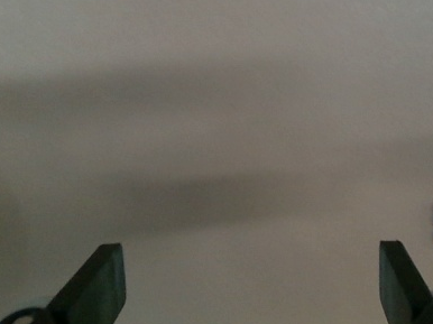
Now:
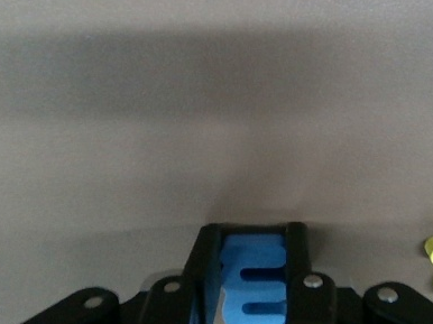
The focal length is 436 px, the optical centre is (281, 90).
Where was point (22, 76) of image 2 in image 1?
[351, 133]
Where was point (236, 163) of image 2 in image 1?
out of view
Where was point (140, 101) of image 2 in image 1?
[410, 139]
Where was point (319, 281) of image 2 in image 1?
on the gripper
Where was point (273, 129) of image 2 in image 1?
out of view
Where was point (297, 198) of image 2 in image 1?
out of view
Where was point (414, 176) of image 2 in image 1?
out of view
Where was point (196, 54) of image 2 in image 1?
out of view
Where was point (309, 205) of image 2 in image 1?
out of view
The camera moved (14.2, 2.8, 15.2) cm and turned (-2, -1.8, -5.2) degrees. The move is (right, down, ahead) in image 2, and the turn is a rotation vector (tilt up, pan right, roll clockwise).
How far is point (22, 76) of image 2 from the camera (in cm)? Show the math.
Match in image 1: (351, 133)
Lens distortion: small
Without the rotation = (351, 133) rotated by (2, 1.8, 5.2) degrees = (361, 125)
Parallax in x = 361 − 22 = 339 px
Pixels from centre = 361 − 281 = 80 px
Depth = (focal length × move right − pixels from centre × move ahead) ÷ parallax = (436 × 14.2 − 80 × 15.2) ÷ 339 = (6191.2 − 1216) ÷ 339 = 4975.2 ÷ 339 = 14.7 cm
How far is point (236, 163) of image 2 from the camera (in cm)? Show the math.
Match in image 1: out of view, so can't triangulate
Depth ≈ 14.8 cm
